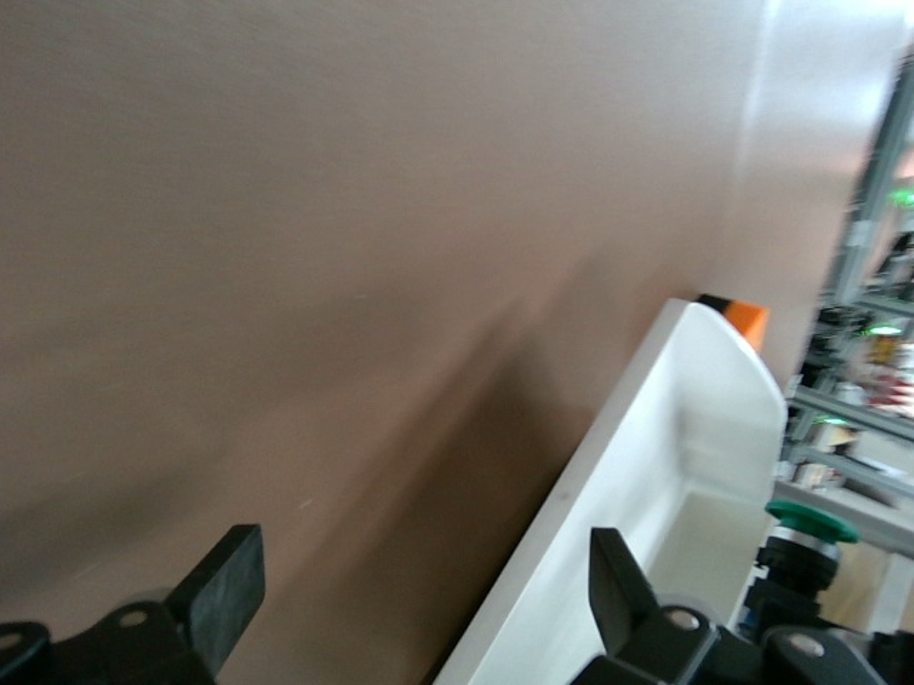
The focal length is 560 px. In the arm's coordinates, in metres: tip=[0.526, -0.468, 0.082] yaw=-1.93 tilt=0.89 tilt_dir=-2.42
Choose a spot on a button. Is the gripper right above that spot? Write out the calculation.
Button: at (810, 527)
Spot straight below the gripper: (267, 441)
Offset right in the image ≈ 0.274 m
Offset up in the image ≈ -0.145 m
Image right, in the arm's axes = (cos(yaw), sin(yaw)) = (cos(-1.93), sin(-1.93)) = (-0.352, -0.936)
Image up, in the arm's axes = (-sin(yaw), cos(yaw)) = (0.936, -0.352)
Move = offset right × image right + offset up × image up = 0.274 × (-0.352, -0.936) + (-0.145) × (0.936, -0.352) = (-0.232, -0.205) m
Goal = tip + move = (0.526, -0.468) + (-0.232, -0.205) = (0.294, -0.673) m
Length of the move = √((-0.232)² + (-0.205)²) = 0.310 m
Lined up (within 0.02 m)? 0.310 ≥ 0.02, so no
